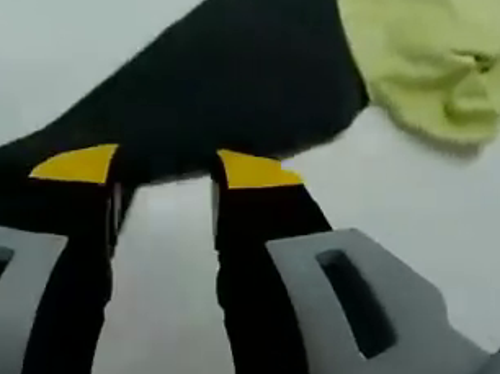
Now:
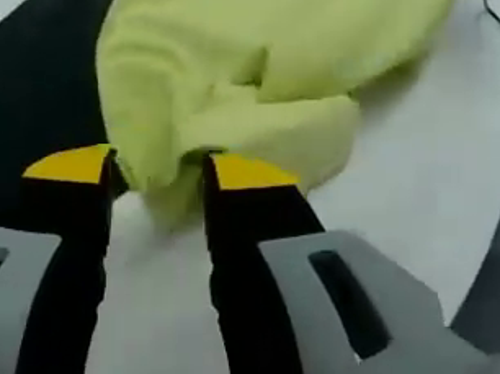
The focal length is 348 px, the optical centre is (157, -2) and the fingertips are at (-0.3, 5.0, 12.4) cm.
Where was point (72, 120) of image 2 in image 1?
[316, 64]
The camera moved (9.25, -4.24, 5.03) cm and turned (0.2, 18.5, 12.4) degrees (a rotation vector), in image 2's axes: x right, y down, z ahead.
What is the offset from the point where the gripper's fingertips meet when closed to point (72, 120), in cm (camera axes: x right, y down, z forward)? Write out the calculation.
Same point in image 1: (316, 64)
Lens distortion: too large to triangulate
Depth by eye ~ 19.1 cm
Right of the camera ~ -5.0 cm
Down from the camera ~ 7.1 cm
Offset = (right, down, depth) - fingertips = (-5.0, 7.1, 19.1) - (-0.3, 5.0, 12.4) = (-4.7, 2.1, 6.7) cm
Between the fingers? no
